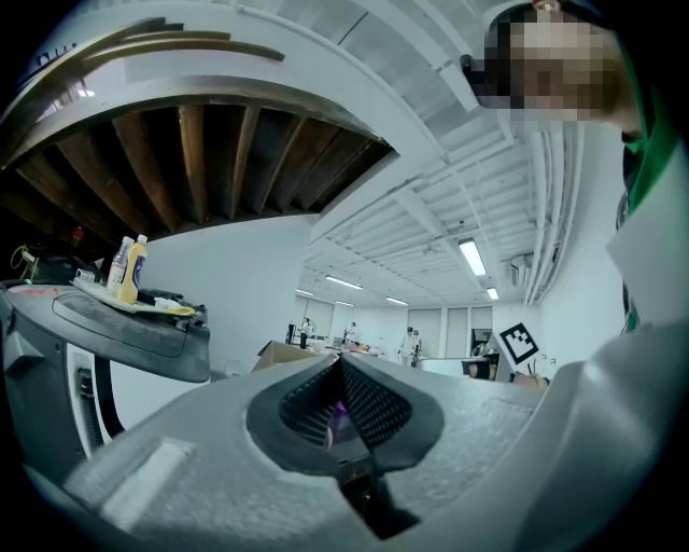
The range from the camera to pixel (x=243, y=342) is 138cm.
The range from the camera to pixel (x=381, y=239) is 259cm.
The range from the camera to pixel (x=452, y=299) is 435cm.
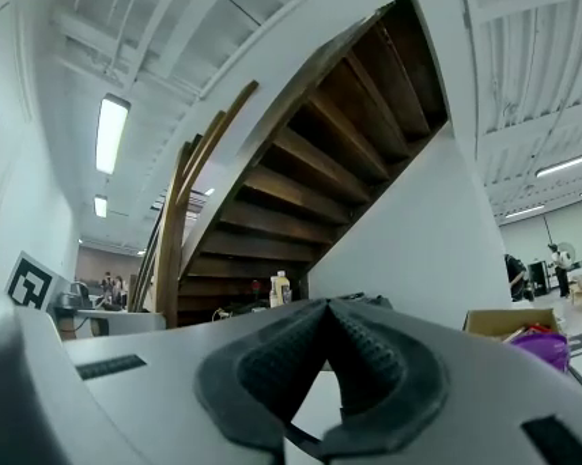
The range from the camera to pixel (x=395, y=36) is 76cm.
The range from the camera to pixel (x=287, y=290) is 96cm.
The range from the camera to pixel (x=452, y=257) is 131cm.
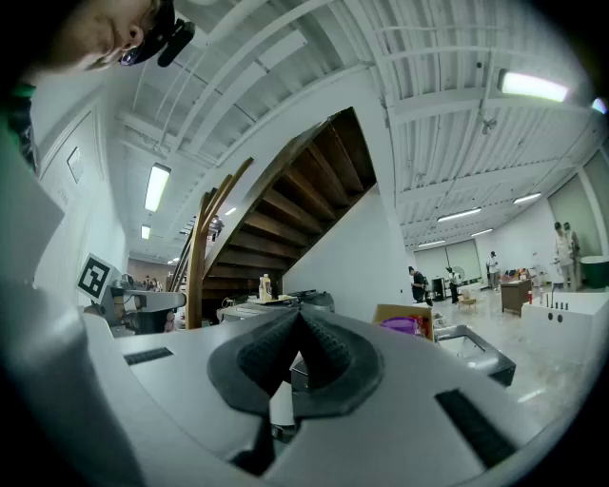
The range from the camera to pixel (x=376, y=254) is 173cm.
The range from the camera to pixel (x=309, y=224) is 177cm.
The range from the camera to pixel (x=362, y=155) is 146cm.
